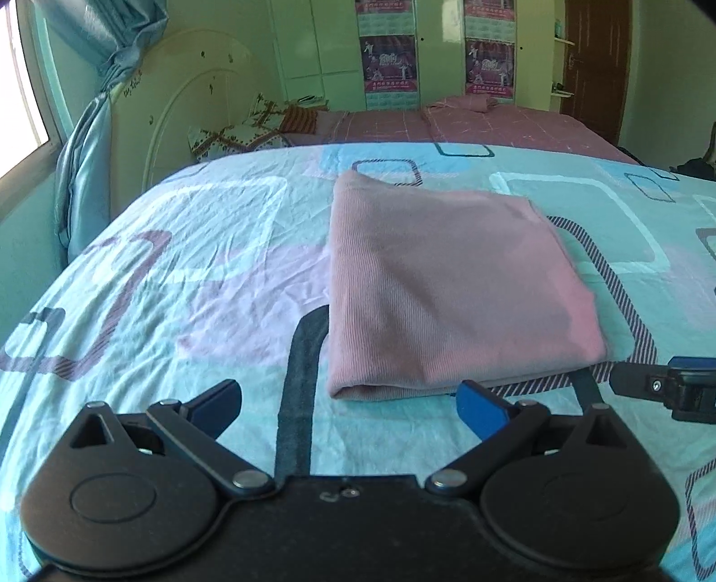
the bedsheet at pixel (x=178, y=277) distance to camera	34.6 centimeters.
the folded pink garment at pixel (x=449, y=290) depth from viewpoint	26.5 centimeters.
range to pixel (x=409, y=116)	168.8 centimeters.
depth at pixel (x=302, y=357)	26.7 centimeters.
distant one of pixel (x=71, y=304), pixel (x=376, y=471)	Pixel (x=71, y=304).
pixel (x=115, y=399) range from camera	23.1 centimeters.
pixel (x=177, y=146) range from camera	94.6 centimeters.
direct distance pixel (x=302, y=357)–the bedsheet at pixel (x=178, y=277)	19.2 centimeters.
